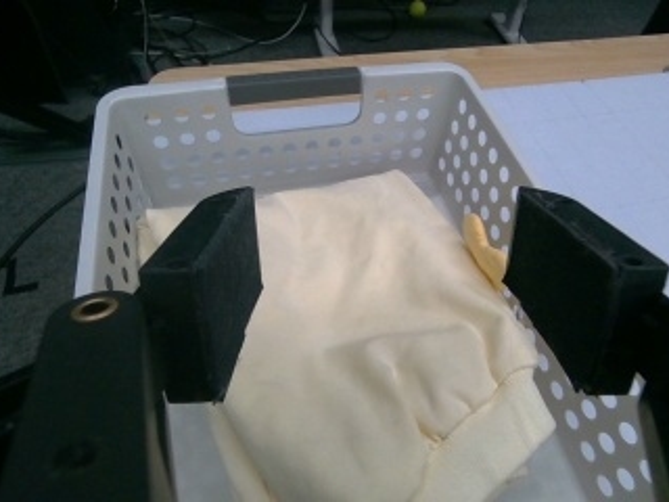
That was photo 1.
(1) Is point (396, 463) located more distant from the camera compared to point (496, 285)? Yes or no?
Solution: No.
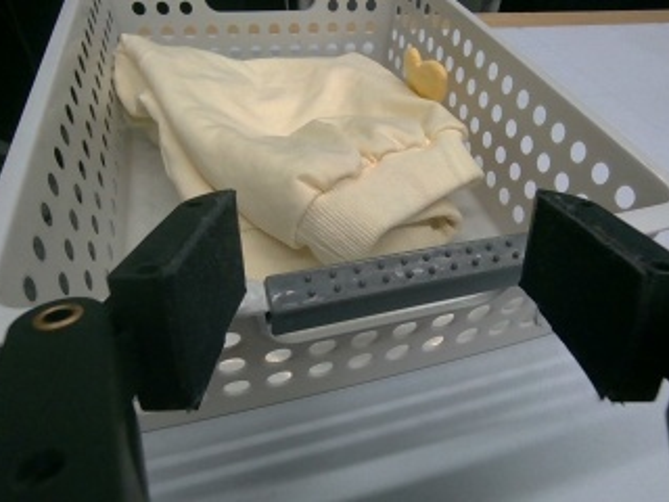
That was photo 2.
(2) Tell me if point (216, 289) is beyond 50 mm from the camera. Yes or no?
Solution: Yes.
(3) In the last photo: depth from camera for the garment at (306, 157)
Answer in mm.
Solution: 181 mm.
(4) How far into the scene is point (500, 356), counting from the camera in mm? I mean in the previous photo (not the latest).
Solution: 197 mm.
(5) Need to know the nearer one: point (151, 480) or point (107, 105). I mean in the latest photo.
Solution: Point (151, 480).
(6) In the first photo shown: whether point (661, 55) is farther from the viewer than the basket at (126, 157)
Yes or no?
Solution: Yes.
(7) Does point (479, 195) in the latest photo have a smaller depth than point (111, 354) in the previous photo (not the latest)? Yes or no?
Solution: No.
